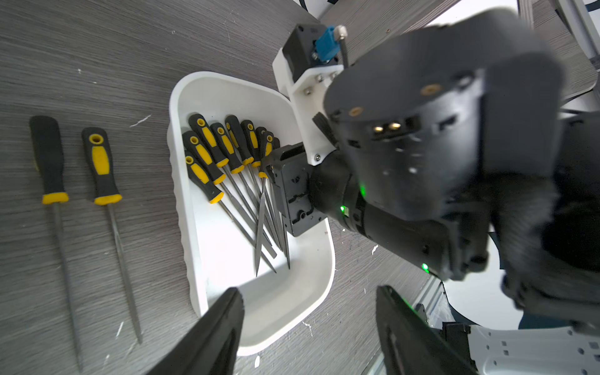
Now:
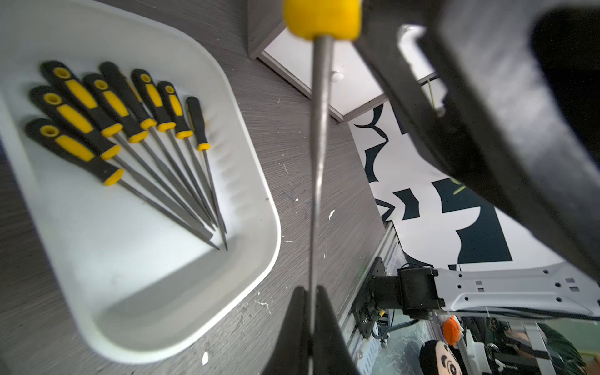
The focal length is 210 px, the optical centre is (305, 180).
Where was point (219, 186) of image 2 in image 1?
hidden
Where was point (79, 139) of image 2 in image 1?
[203, 168]
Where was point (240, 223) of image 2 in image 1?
[297, 249]
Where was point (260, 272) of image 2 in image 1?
[315, 298]
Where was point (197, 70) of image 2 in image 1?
[284, 118]
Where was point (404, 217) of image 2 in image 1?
hidden
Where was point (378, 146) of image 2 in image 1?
hidden
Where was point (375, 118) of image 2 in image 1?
hidden
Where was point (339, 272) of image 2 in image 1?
hidden
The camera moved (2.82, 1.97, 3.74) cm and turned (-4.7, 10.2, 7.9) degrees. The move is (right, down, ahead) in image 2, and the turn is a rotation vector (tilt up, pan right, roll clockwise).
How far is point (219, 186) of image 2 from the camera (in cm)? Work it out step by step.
In image 1: hidden, so can't triangulate
Depth ≈ 26.1 cm
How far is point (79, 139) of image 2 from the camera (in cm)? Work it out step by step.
In image 1: (203, 168)
Lens distortion: small
With the camera's turn undone = (203, 168) rotated by (4.7, -10.2, -7.9) degrees = (149, 167)
Parallax in x = 149 - 79 = 70 px
Pixels from centre = 149 - 305 = -156 px
Depth = (focal length * move right - pixels from centre * move ahead) / parallax = (210 * 2.82 - (-156) * 3.74) / 70 = (592.2 - (-583.44)) / 70 = 1175.64 / 70 = 16.8 cm
